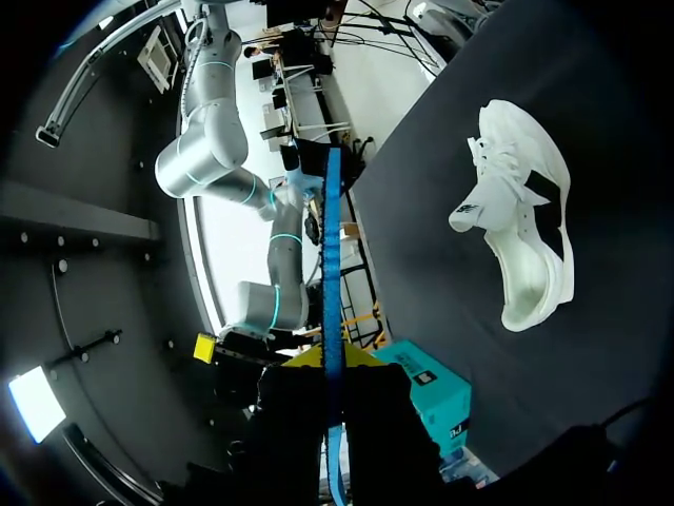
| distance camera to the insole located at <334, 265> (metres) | 0.08 |
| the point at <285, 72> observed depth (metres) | 2.74 |
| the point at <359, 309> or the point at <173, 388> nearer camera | point at <173, 388> |
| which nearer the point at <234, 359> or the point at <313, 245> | point at <234, 359> |
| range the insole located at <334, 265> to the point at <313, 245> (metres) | 3.17 |
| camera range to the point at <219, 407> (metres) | 2.61 |
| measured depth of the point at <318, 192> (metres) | 2.50 |
